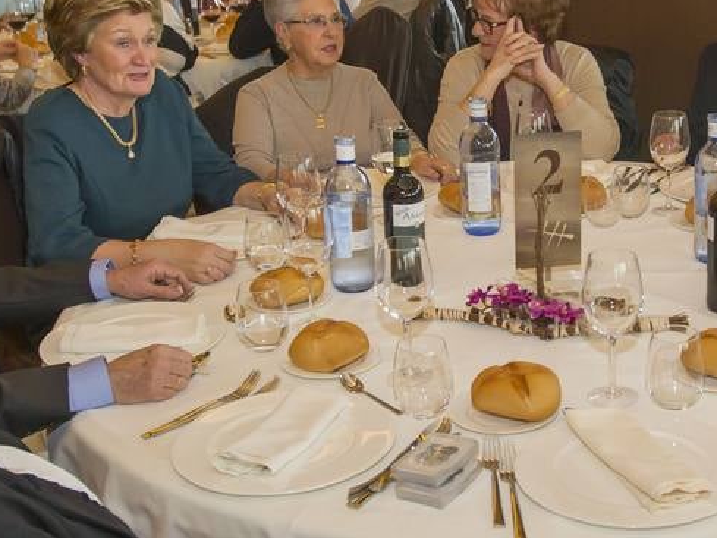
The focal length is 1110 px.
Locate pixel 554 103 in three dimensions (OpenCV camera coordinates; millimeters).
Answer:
(618, -518, 3397)

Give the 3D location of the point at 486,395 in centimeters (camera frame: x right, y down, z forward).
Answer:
(20, 20, 173)

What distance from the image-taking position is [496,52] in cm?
345

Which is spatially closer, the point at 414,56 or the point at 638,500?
the point at 638,500

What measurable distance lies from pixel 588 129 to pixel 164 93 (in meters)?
1.26

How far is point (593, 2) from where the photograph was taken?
4.21 metres

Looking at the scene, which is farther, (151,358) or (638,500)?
(151,358)

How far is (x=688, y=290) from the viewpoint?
2.18 m

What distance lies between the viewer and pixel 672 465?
1.52m

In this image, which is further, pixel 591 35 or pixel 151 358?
pixel 591 35

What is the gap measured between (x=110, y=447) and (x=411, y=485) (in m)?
0.52

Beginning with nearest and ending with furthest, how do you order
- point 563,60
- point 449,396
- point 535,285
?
point 449,396 < point 535,285 < point 563,60

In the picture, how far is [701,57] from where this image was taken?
3.55 m

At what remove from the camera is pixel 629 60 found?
3825 mm

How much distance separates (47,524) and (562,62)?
2.52m

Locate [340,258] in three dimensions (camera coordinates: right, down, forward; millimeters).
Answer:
(-28, -23, 2338)

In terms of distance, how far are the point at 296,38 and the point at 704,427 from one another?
210 cm

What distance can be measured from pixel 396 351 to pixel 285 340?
398 mm

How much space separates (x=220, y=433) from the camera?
5.86 ft

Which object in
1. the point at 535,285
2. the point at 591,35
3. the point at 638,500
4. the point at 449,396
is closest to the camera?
the point at 638,500

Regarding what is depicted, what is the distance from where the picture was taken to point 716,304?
6.76 feet

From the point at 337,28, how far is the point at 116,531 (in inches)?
84.7

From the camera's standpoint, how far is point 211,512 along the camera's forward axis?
64.5 inches
